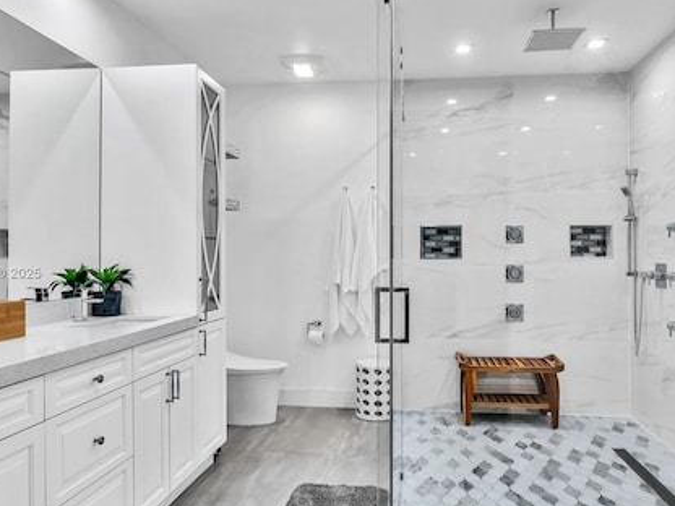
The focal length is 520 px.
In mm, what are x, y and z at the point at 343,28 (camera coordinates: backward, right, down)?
(-3248, 38, -1371)

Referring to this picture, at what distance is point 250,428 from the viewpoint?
11.8 feet

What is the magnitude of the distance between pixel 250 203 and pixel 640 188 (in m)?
2.85

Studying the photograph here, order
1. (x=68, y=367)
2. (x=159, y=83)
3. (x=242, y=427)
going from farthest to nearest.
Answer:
(x=242, y=427), (x=159, y=83), (x=68, y=367)

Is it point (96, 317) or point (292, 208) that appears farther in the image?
point (292, 208)

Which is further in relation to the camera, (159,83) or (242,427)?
(242,427)

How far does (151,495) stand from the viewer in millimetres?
2159

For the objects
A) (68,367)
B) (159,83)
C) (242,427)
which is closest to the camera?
(68,367)

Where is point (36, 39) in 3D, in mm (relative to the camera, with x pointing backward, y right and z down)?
(-2391, -1333, -942)

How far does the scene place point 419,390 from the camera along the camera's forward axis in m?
2.67

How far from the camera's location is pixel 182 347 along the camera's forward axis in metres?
2.51

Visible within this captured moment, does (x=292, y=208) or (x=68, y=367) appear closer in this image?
(x=68, y=367)

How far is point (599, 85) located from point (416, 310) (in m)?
1.37

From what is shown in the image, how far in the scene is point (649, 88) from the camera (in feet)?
7.63

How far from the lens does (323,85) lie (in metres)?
4.21

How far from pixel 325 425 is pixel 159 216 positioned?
1873 mm

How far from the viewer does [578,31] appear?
2355 mm

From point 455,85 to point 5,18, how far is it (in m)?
2.01

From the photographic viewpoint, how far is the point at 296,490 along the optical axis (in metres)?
2.58

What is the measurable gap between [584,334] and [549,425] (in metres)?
0.49

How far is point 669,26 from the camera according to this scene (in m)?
2.24

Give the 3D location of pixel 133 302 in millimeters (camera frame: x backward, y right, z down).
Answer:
(-2726, -1055, 261)

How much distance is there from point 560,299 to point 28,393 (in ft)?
7.31
